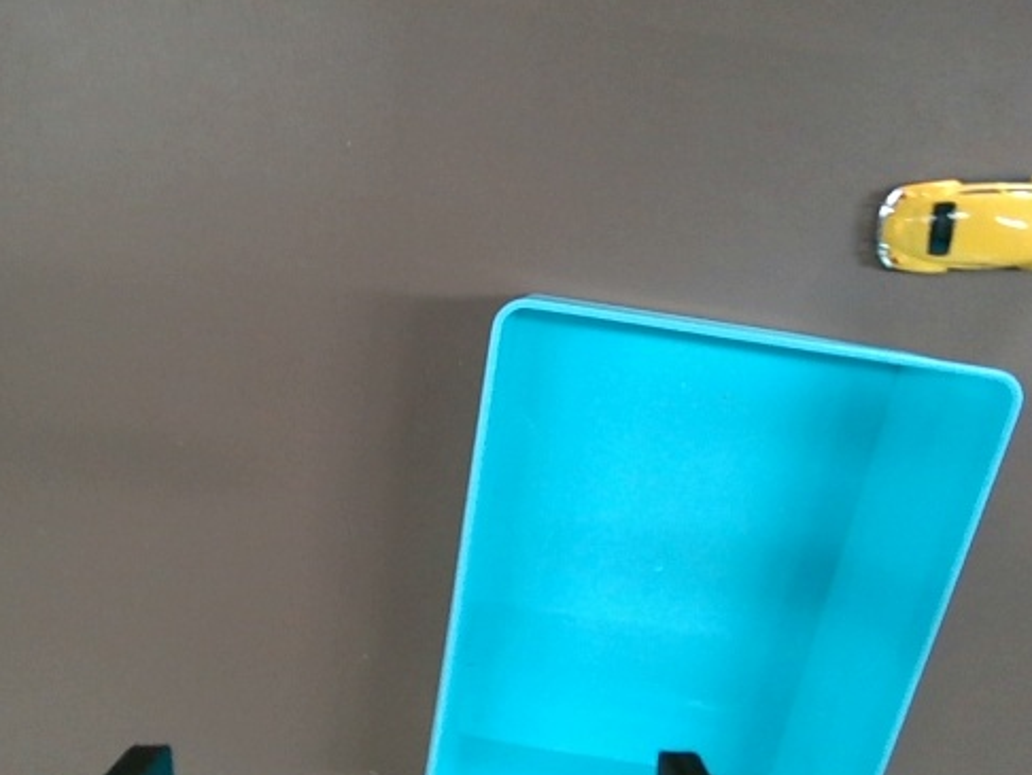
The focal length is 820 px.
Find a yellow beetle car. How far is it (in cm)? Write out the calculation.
Position in the image: (935, 224)
Opposite edges: (989, 184), (991, 269)
Span in the image = sqrt((991 - 989)^2 + (269 - 184)^2) = 85 px
Physical span: about 4.3 cm
Depth = focal length * physical span / span in the image = 820 * 4.3 / 85 = 41.5 cm
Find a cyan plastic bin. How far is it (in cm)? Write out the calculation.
Position in the image: (718, 529)
Opposite edges: (460, 572), (931, 643)
Span in the image = sqrt((931 - 460)^2 + (643 - 572)^2) = 476 px
Physical span: about 26.3 cm
Depth = focal length * physical span / span in the image = 820 * 26.3 / 476 = 45.3 cm
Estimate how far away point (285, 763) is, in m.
0.573
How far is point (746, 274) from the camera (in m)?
0.457
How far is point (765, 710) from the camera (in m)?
0.539
